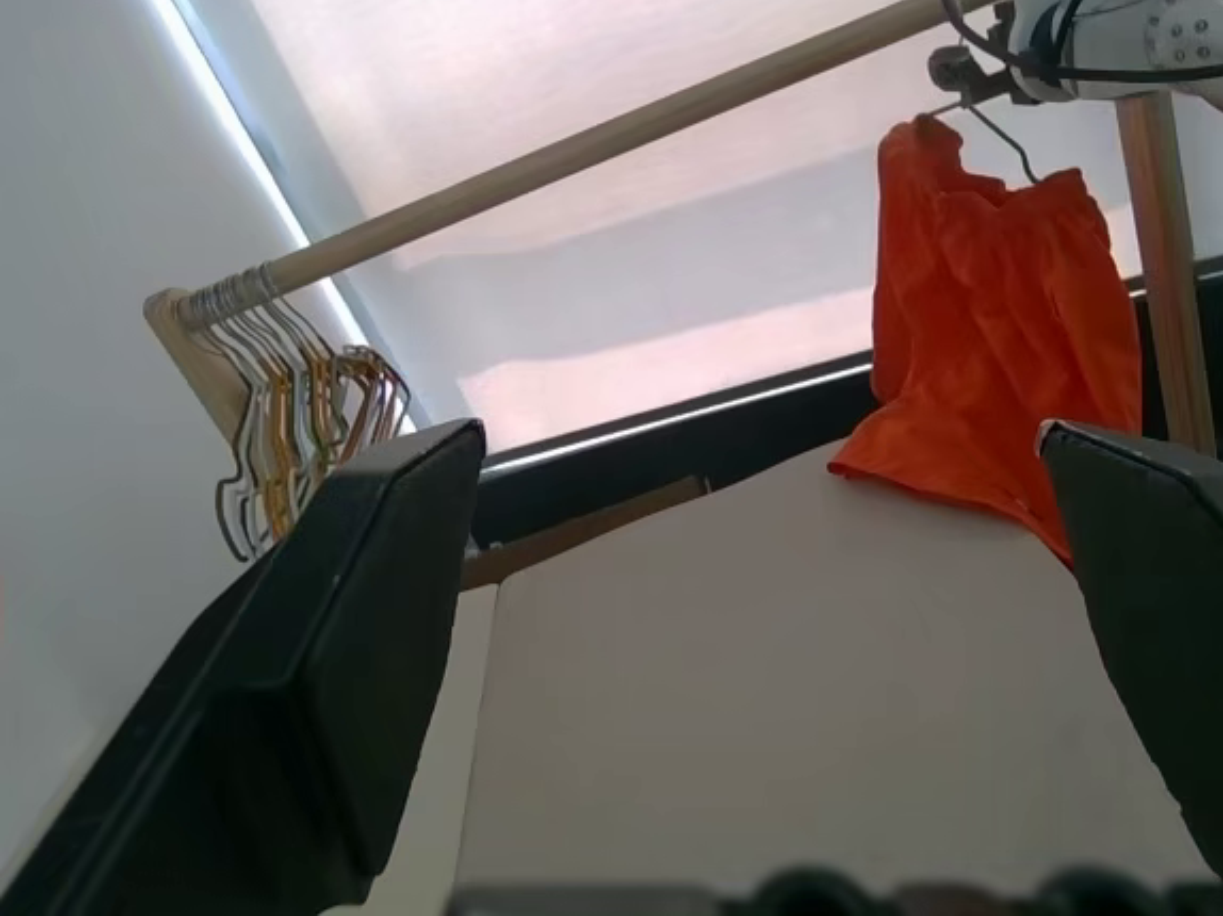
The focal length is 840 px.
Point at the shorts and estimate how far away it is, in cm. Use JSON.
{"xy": [991, 329], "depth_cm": 59.5}
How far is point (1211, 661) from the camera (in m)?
0.074
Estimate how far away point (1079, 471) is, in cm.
9.9
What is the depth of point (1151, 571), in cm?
8.4
